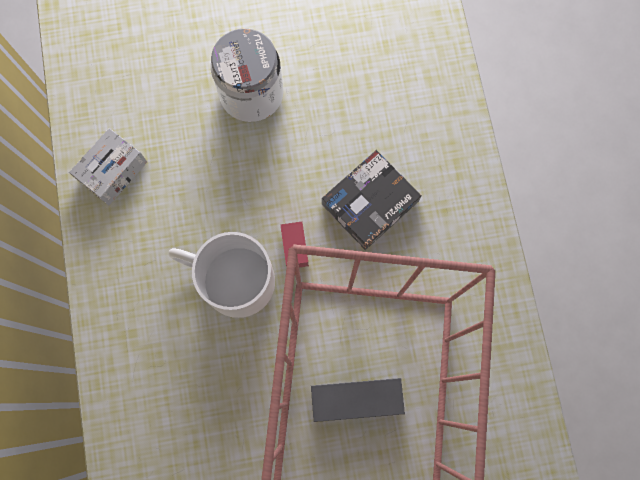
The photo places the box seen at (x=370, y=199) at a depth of 83.0 centimeters.
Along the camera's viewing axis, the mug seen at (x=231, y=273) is 83.6 centimeters out.
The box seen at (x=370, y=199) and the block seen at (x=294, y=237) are 9.9 centimeters apart.
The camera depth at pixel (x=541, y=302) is 148.1 centimeters.
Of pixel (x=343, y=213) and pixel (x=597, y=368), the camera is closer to pixel (x=343, y=213).
